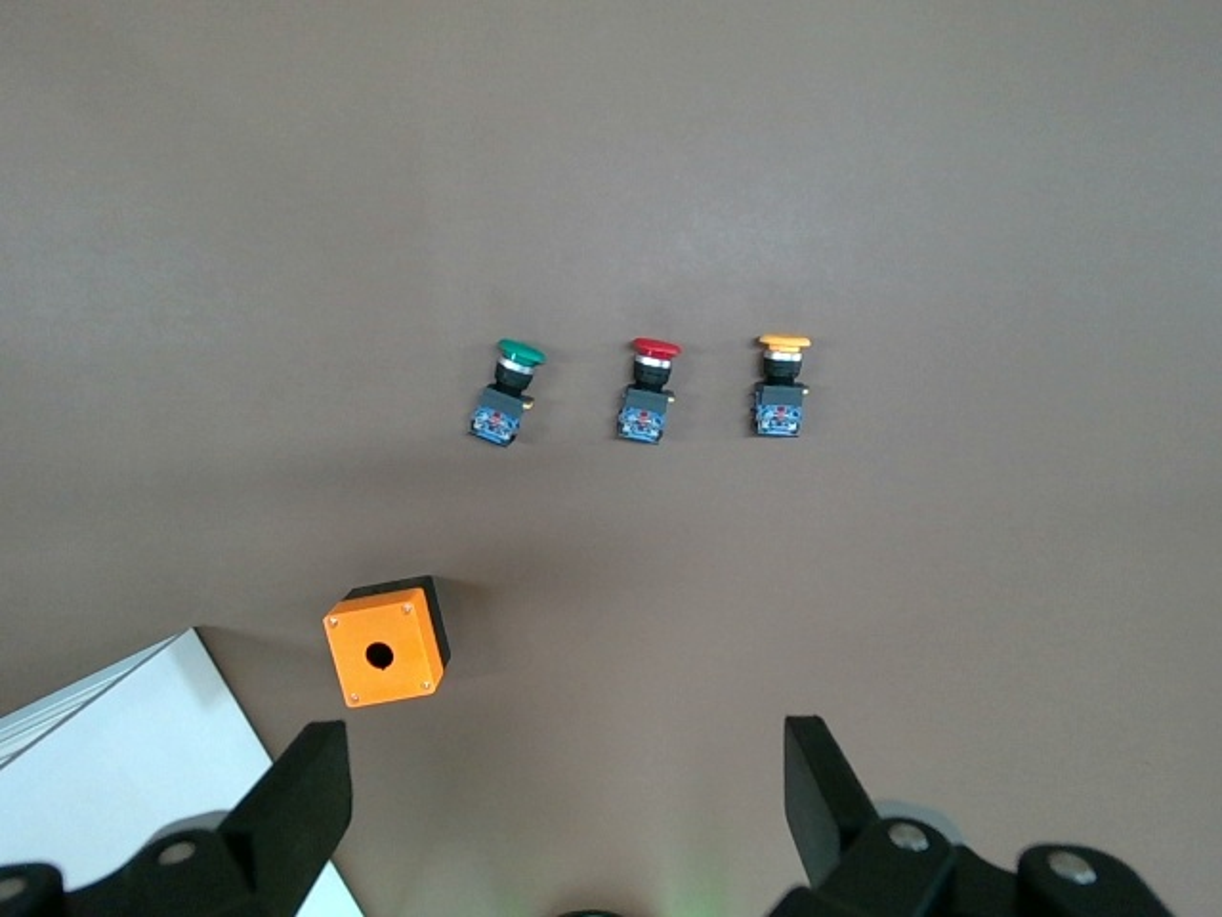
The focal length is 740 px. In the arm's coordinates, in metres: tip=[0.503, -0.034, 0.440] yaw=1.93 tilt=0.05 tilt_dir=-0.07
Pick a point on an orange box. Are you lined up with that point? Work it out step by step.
Orange box: pixel (388, 640)
Spot straight below the gripper: (608, 445)
Offset right in the picture ≈ -0.171 m
Offset up in the picture ≈ -0.141 m
Picture right, in the arm's axes = (cos(yaw), sin(yaw)) = (cos(1.93), sin(1.93)) = (-0.352, 0.936)
Picture up, in the arm's axes = (-sin(yaw), cos(yaw)) = (-0.936, -0.352)
Move = offset right × picture right + offset up × picture up = -0.171 × (-0.352, 0.936) + (-0.141) × (-0.936, -0.352) = (0.192, -0.110) m
Goal = tip + move = (0.503, -0.034) + (0.192, -0.110) = (0.695, -0.144) m
Length of the move = √(0.192² + (-0.110)²) = 0.221 m
Lined up (within 0.02 m)? 0.221 ≥ 0.02, so no
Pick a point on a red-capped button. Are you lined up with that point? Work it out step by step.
Red-capped button: pixel (655, 348)
Spot straight below the gripper: (608, 445)
Offset right in the picture ≈ 0.039 m
Offset up in the picture ≈ 0.079 m
Picture right, in the arm's axes = (cos(yaw), sin(yaw)) = (cos(1.93), sin(1.93)) = (-0.352, 0.936)
Picture up, in the arm's axes = (-sin(yaw), cos(yaw)) = (-0.936, -0.352)
Move = offset right × picture right + offset up × picture up = 0.039 × (-0.352, 0.936) + 0.079 × (-0.936, -0.352) = (-0.088, 0.009) m
Goal = tip + move = (0.503, -0.034) + (-0.088, 0.009) = (0.415, -0.025) m
Length of the move = √((-0.088)² + 0.009²) = 0.088 m
Lined up (within 0.02 m)? 0.088 ≥ 0.02, so no
